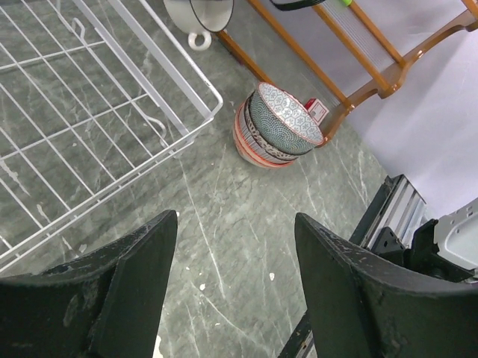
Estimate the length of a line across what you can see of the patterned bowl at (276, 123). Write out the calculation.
Physical span ≈ 10.4 cm
Edges: (254, 92), (311, 149)
Apparent span = √((311 − 254)² + (149 − 92)²) = 81 px
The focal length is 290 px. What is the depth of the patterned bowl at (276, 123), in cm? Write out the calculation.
Depth = focal length × physical span / apparent span = 290 × 10.4 / 81 = 37.2 cm
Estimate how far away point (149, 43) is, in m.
0.319
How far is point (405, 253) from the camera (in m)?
0.472
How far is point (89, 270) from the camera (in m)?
0.074
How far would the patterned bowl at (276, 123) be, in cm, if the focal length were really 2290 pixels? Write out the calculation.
Depth = focal length × physical span / apparent span = 2290 × 10.4 / 81 = 294.0 cm
